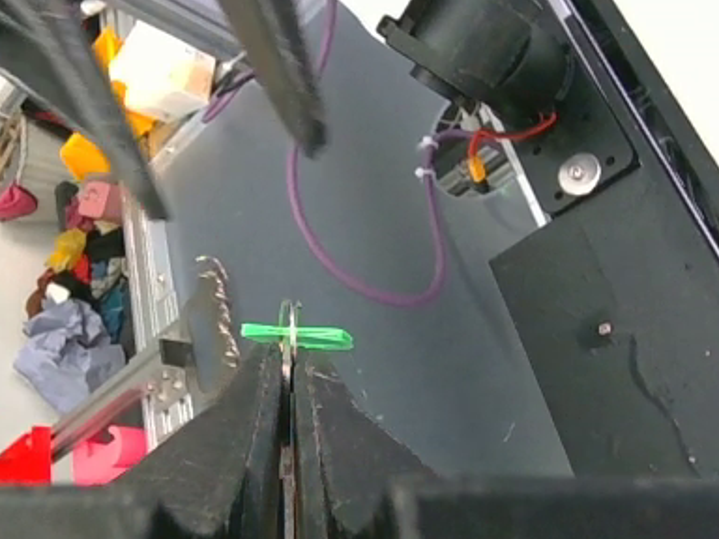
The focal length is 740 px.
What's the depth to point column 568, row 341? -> Roughly 0.490 metres.
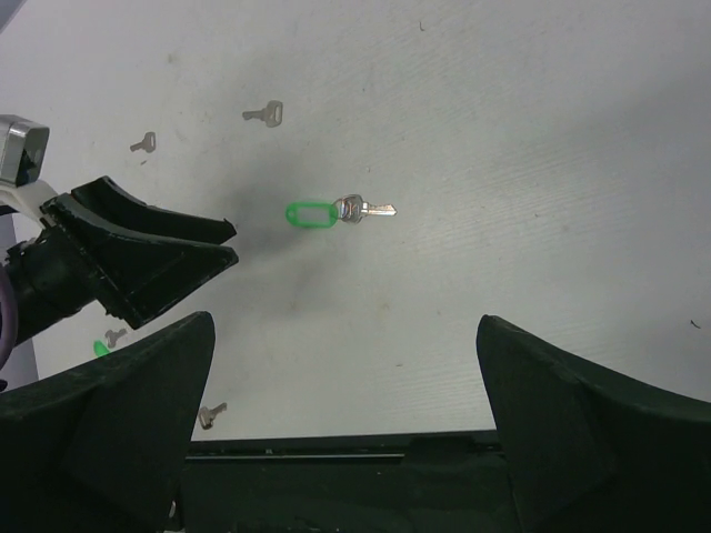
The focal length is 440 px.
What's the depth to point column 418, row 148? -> Roughly 0.343 metres.
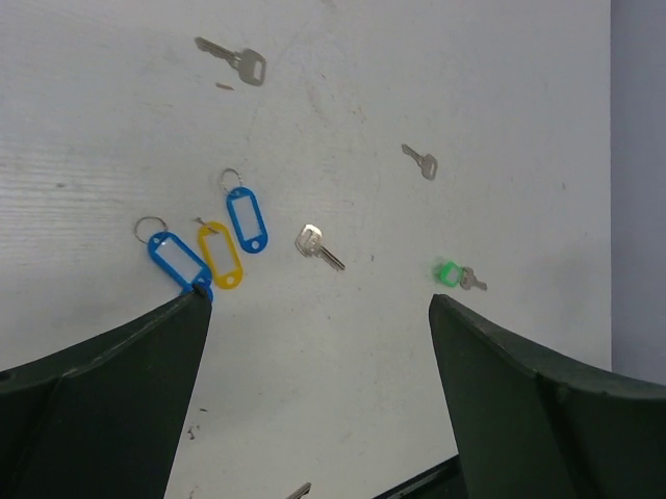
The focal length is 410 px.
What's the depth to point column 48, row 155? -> Roughly 0.223 metres.
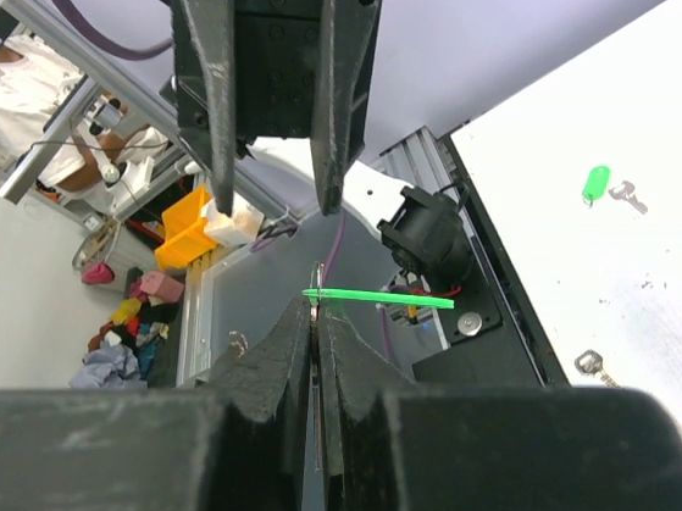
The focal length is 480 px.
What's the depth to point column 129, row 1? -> Roughly 0.600 metres.
